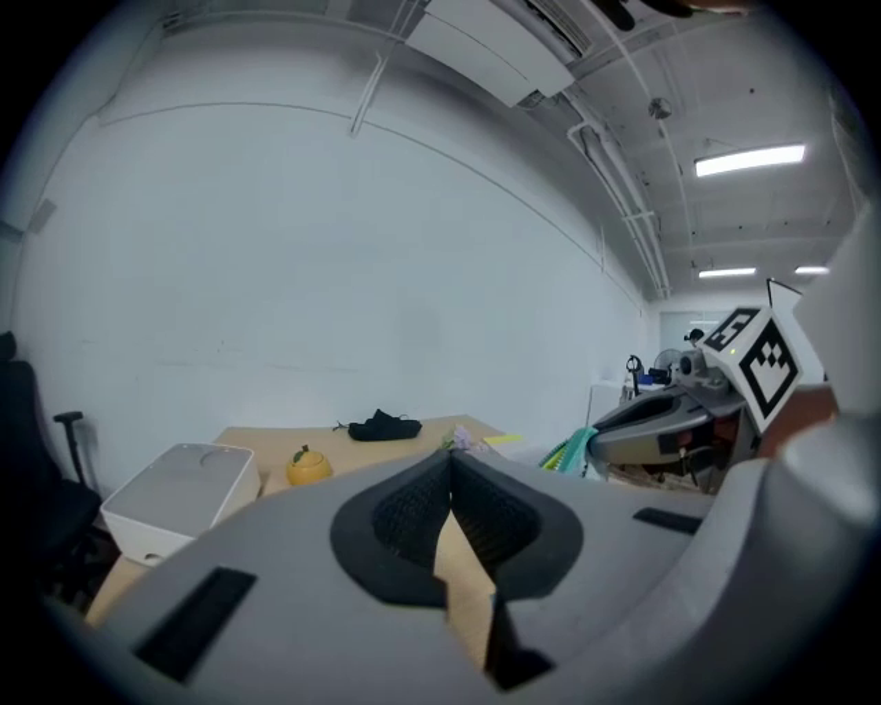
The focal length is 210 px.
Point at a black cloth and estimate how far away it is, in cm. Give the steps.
Position in the image: (386, 427)
Edges: (348, 425), (421, 425)
Apparent size = 421 - 348 = 73 px
True size ≈ 26.2 cm
Distance = focal length × true size / apparent size = 210 × 26.2 / 73 = 75.4 cm
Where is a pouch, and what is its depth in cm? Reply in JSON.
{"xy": [571, 449], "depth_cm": 14.7}
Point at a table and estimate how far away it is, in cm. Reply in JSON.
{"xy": [262, 444], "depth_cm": 46.4}
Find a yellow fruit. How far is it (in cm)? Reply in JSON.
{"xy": [309, 466], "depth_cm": 35.2}
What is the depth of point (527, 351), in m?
1.26
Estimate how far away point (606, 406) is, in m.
1.69
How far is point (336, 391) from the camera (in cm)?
69.9
